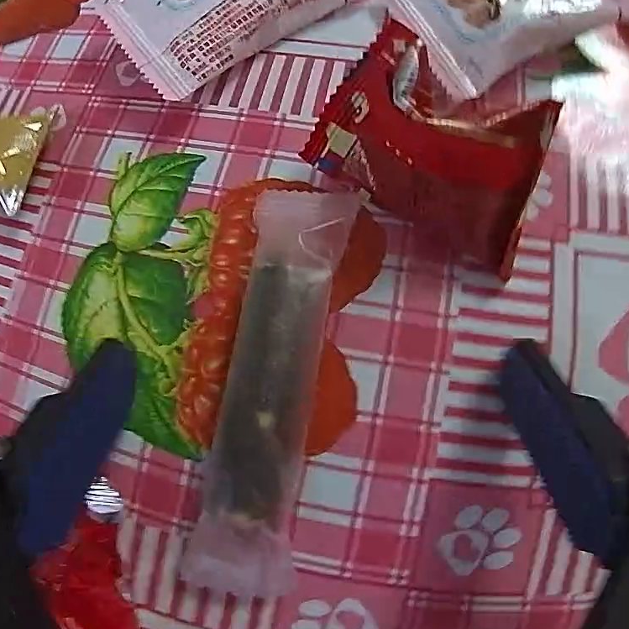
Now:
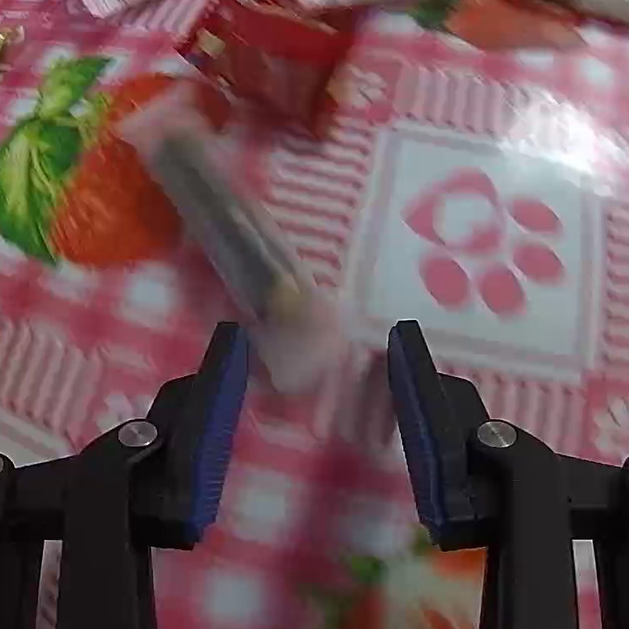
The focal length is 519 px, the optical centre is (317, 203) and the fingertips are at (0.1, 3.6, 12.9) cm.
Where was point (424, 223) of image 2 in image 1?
[618, 364]
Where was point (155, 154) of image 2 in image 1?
[299, 304]
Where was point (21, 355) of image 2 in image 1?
[175, 562]
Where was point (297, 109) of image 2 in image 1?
[476, 242]
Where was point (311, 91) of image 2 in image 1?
[495, 221]
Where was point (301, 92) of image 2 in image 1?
[482, 221]
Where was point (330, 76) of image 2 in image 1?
[515, 199]
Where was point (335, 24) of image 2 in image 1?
[520, 133]
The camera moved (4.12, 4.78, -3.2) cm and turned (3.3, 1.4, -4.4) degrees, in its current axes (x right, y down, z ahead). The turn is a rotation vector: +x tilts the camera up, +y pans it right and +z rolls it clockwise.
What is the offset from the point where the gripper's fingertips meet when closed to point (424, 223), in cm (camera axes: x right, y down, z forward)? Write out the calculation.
In image 1: (618, 364)
Lens distortion: too large to triangulate
Depth by eye: about 14.5 cm
Right of the camera = (x - centre x) * depth / focal length = (424 - 317) * 14.5 / 519 = 3.0 cm
Down from the camera = (y - centre y) * depth / focal length = (223 - 203) * 14.5 / 519 = 0.6 cm
From the fingertips = (right, down, depth) - fingertips = (3.0, 0.6, 14.5) - (0.1, 3.6, 12.9) = (2.9, -3.0, 1.6) cm
Between the fingers? no
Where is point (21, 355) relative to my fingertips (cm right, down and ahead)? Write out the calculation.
In image 1: (175, 562)
Lens distortion: too large to triangulate
Depth by eye: about 12.7 cm
Right of the camera: about -8.5 cm
Down from the camera: about 4.4 cm
From the fingertips = (right, down, depth) - fingertips = (-8.5, 4.4, 12.7) - (0.1, 3.6, 12.9) = (-8.6, 0.8, -0.2) cm
Between the fingers? no
